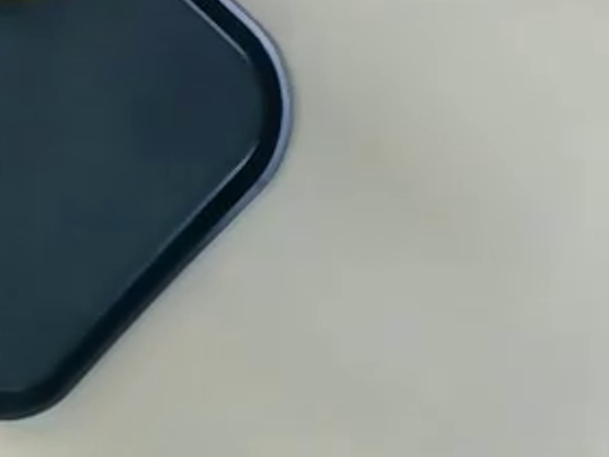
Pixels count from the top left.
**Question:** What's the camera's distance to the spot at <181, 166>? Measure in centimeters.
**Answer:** 39.1 centimeters

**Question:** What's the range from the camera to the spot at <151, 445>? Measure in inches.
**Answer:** 16.7 inches

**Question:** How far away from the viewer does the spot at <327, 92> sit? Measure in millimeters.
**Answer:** 388 millimeters

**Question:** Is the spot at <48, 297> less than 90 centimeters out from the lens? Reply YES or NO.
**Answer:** YES

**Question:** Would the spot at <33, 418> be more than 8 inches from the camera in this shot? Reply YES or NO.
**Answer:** YES

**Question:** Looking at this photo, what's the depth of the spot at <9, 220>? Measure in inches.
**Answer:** 15.7 inches

